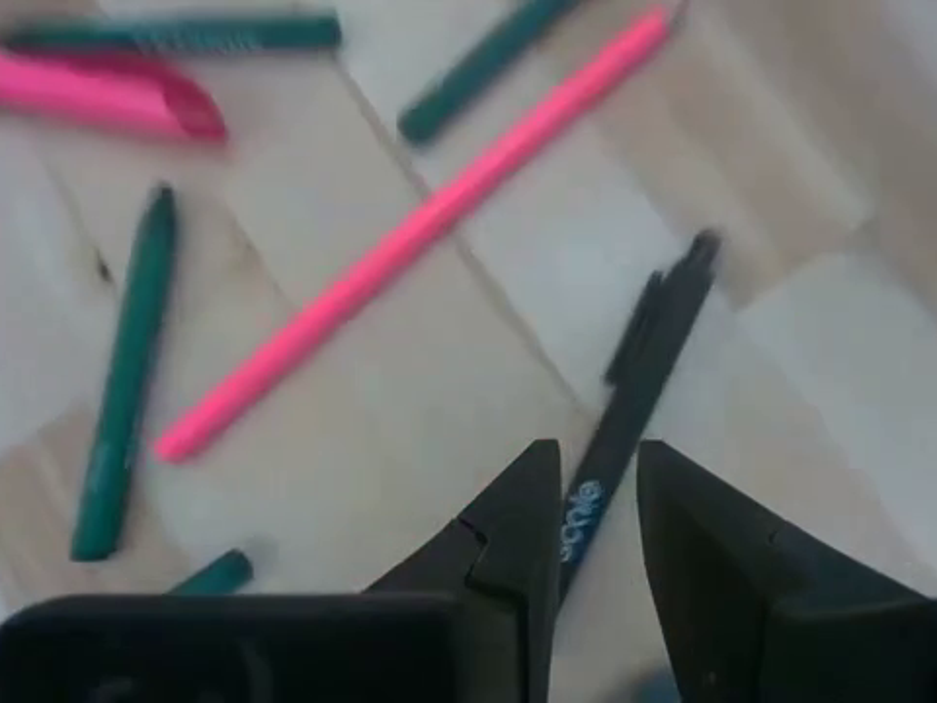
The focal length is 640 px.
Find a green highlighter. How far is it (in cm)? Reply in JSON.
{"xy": [153, 260], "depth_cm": 14.8}
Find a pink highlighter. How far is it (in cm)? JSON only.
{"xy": [118, 90], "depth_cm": 15.0}
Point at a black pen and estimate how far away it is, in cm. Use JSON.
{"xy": [678, 289], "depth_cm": 14.8}
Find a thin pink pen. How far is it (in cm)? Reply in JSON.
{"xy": [455, 198], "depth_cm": 15.2}
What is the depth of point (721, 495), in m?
0.083
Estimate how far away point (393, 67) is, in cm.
16.2
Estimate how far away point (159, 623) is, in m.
0.035
